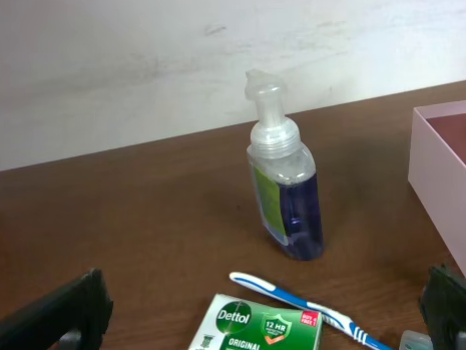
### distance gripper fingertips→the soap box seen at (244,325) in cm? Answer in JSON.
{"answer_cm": 16.1}

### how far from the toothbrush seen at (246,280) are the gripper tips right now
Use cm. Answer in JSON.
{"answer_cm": 21.2}

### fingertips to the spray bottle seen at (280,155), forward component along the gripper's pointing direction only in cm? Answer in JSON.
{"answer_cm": 16.5}

